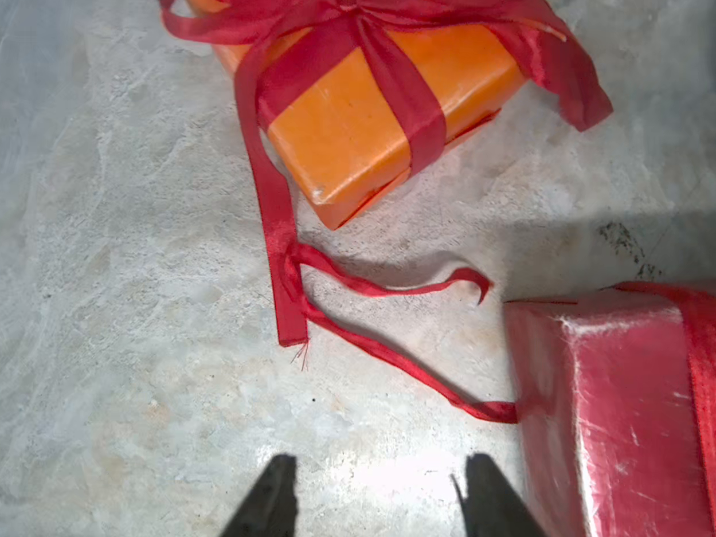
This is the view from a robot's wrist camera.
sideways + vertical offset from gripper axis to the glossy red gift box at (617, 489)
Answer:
0.102 m right, 0.071 m down
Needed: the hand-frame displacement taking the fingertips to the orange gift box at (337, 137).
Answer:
0.018 m left, 0.052 m up, 0.113 m forward
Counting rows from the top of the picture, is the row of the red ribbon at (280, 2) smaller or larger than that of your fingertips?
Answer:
smaller
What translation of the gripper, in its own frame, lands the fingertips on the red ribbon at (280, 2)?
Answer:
0.043 m left, 0.102 m up, 0.137 m forward
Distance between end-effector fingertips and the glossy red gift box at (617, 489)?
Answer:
0.130 m
